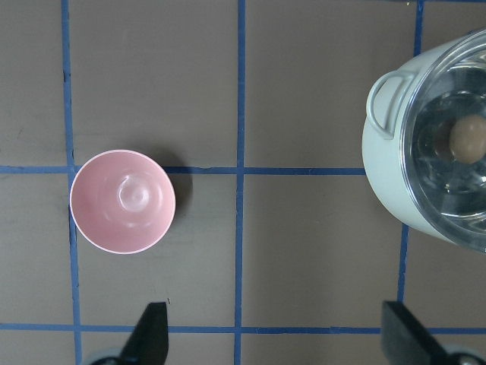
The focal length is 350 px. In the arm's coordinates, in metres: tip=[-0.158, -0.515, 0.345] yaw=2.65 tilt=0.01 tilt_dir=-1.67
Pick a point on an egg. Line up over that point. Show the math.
Egg: at (468, 132)
Spot straight below the gripper: (255, 200)
Offset right in the picture ~ 0.260 m
Offset up in the picture ~ 0.093 m
Picture right, in the arm's axes = (cos(yaw), sin(yaw)) = (cos(2.65), sin(2.65)) = (-0.882, 0.472)
Picture up, in the arm's axes = (-sin(yaw), cos(yaw)) = (-0.472, -0.882)
Move = offset right * picture right + offset up * picture up = 0.260 * (-0.882, 0.472) + 0.093 * (-0.472, -0.882) = (-0.273, 0.041) m
Goal = tip + move = (-0.158, -0.515) + (-0.273, 0.041) = (-0.431, -0.474) m
Length of the move = sqrt((-0.273)**2 + 0.041**2) = 0.276 m
Lined up to begin with (within 0.02 m)? 0.276 >= 0.02, so no
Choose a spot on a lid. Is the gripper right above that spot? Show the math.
Lid: at (443, 141)
Spot straight below the gripper: (255, 200)
Offset right in the picture ~ 0.244 m
Offset up in the picture ~ 0.083 m
Picture right, in the arm's axes = (cos(yaw), sin(yaw)) = (cos(2.65), sin(2.65)) = (-0.882, 0.472)
Picture up, in the arm's axes = (-sin(yaw), cos(yaw)) = (-0.472, -0.882)
Move = offset right * picture right + offset up * picture up = 0.244 * (-0.882, 0.472) + 0.083 * (-0.472, -0.882) = (-0.254, 0.042) m
Goal = tip + move = (-0.158, -0.515) + (-0.254, 0.042) = (-0.412, -0.473) m
Length of the move = sqrt((-0.254)**2 + 0.042**2) = 0.257 m
Lined up (within 0.02 m)? 0.257 >= 0.02, so no
